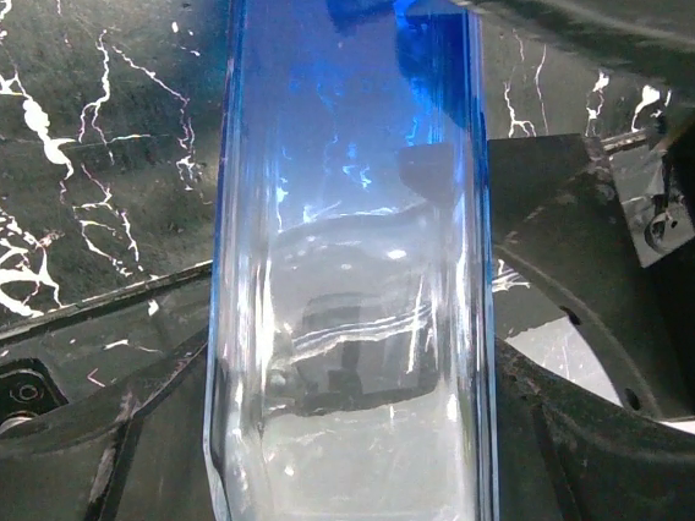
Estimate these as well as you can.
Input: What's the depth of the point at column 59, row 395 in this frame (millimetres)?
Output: 288
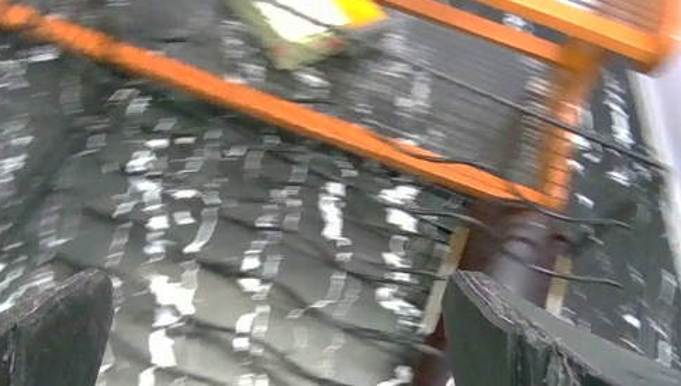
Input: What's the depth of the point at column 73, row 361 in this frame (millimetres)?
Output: 121
